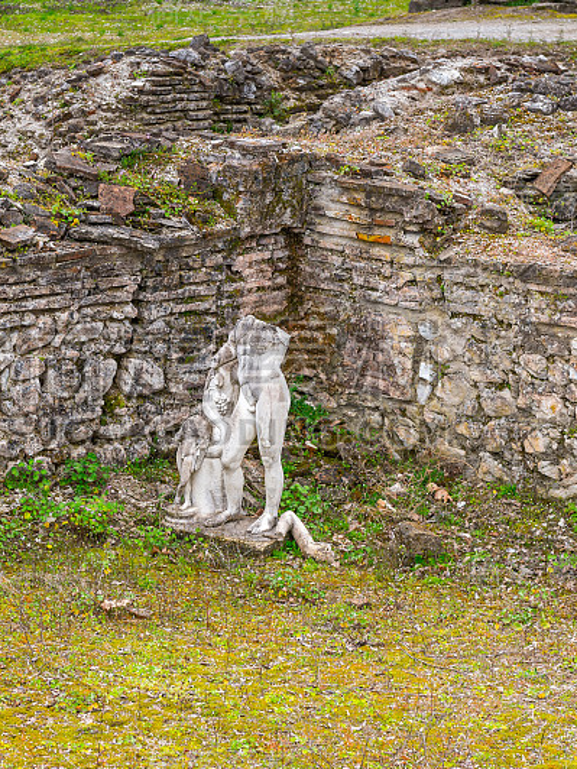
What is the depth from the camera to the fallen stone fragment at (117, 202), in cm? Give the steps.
Opposite edges: (98, 191), (136, 191)
Real size across the line of sight ≈ 33.0 cm
Size in the image = 136 − 98 = 38 px
Focal length ≈ 1220 px
Depth = focal length × real size / size in the image = 1220 × 33.0 / 38 = 1059.5 cm
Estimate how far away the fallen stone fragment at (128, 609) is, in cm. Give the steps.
Opposite edges: (100, 606), (149, 611)
Real size across the line of sight ≈ 33.0 cm
Size in the image = √((149 − 100)² + (611 − 606)²) = 49 px
Depth = focal length × real size / size in the image = 1220 × 33.0 / 49 = 821.6 cm
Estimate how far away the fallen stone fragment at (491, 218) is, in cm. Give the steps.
Opposite edges: (478, 218), (508, 218)
Real size across the line of sight ≈ 26.6 cm
Size in the image = 508 − 478 = 30 px
Depth = focal length × real size / size in the image = 1220 × 26.6 / 30 = 1081.7 cm
